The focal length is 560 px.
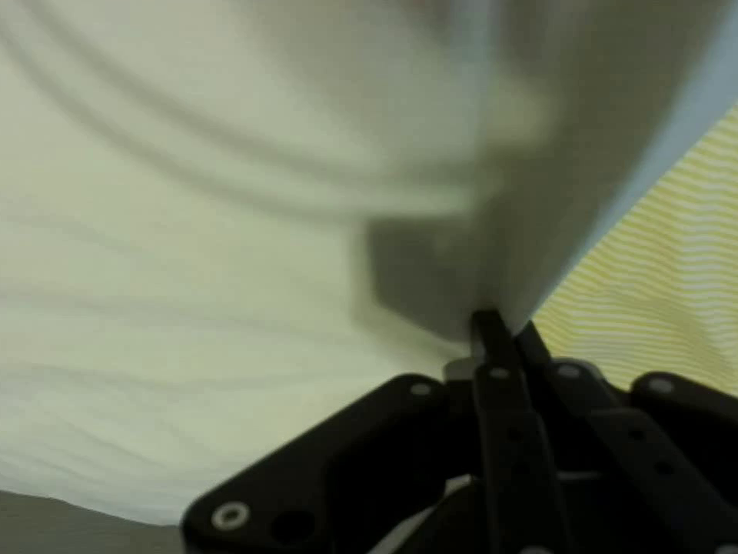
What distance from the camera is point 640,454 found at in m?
0.090

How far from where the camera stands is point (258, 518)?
0.086m

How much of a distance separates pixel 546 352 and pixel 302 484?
0.072m

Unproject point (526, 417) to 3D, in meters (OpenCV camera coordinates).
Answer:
(0.029, 0.025, 0.101)

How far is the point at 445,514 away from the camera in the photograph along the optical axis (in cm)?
8.8

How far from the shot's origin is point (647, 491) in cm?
8.1

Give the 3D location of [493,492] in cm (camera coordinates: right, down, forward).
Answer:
(1.8, 3.2, 8.2)

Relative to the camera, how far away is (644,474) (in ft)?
0.279

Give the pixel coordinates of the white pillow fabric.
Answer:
[140,293]

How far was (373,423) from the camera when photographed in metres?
0.108

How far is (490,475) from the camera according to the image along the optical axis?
8.6cm

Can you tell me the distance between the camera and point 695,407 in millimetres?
108
